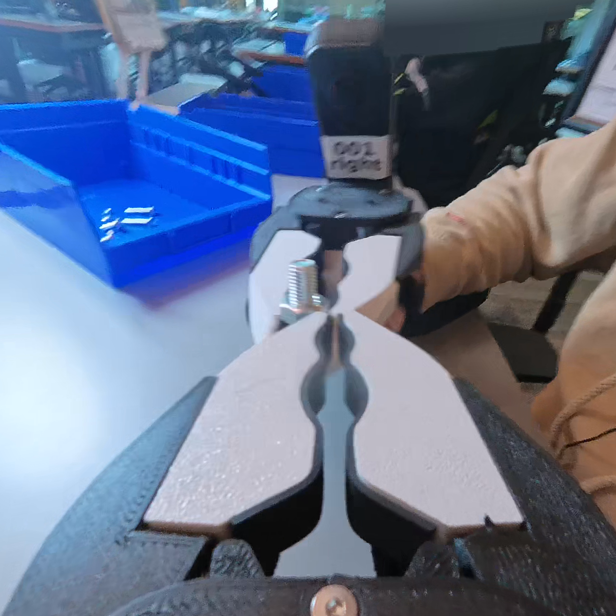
Q1. How far would I have to move to get from the bolt at x=300, y=285 to the blue bin at x=36, y=177 in a straight line?
A1. 33.3 cm

Q2. Say the depth of the blue bin at x=36, y=177.
A2. 37.1 cm

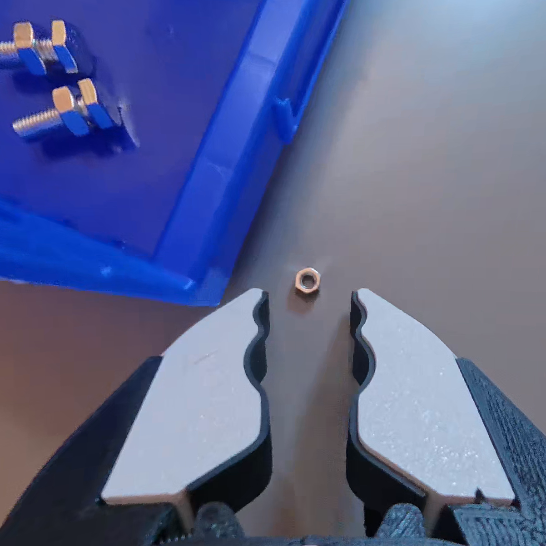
Q3. How far would I have to move to get from the grey table at x=464, y=118 to the blue bin at x=252, y=118 in a straight line?
A3. 9.9 cm

Q4. Say the depth of the blue bin at x=252, y=118.
A4. 11.1 cm

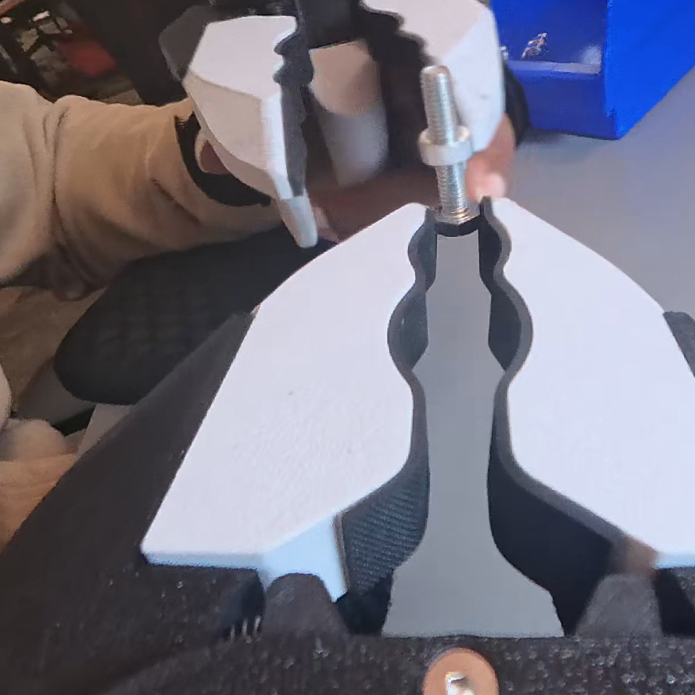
Q5. How far would I have to move to get from the silver bolt at x=445, y=142 to the spot at x=518, y=504 in a straight line?
A5. 7.1 cm

Q6. Say the depth of the silver bolt at x=445, y=142.
A6. 11.4 cm

